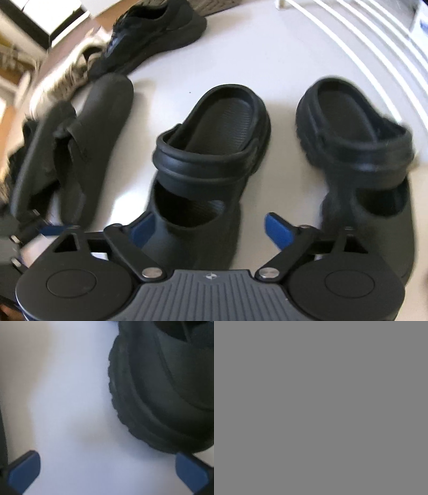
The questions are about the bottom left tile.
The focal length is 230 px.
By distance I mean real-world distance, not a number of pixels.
Query: how far apart the spot at pixel [65, 412] and the spot at pixel [201, 369]
Result: Roughly 5.3 inches
Query: Compare the depth of the spot at pixel [141, 362] and the spot at pixel [179, 487]; which is closer to the camera?
Result: The spot at pixel [141, 362]
Query: From where the camera sits, does the spot at pixel [64, 322] lie nearer than the spot at pixel [201, 369]?
Result: No
Query: In this picture, how far from the camera is the spot at pixel [65, 412]?
Result: Roughly 9.0 inches
Query: The spot at pixel [141, 362] from the spot at pixel [179, 487], distance?
Result: Roughly 5.8 inches
